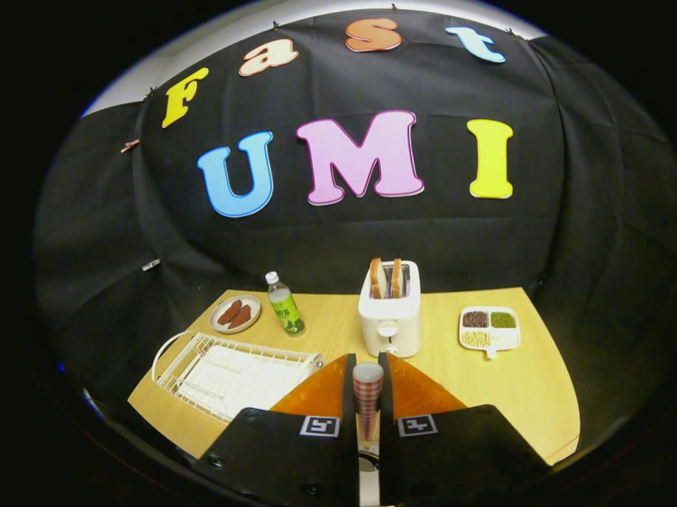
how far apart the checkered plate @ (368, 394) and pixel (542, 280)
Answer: 39.3 inches
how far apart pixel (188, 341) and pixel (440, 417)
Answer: 33.0 inches
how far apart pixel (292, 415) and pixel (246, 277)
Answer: 36.1 inches
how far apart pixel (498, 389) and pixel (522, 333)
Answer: 7.5 inches
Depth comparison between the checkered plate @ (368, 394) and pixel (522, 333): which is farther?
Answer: pixel (522, 333)
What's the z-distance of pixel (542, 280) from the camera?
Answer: 26.1 inches
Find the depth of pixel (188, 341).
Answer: 24.2 inches
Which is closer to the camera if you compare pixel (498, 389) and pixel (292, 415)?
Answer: pixel (292, 415)
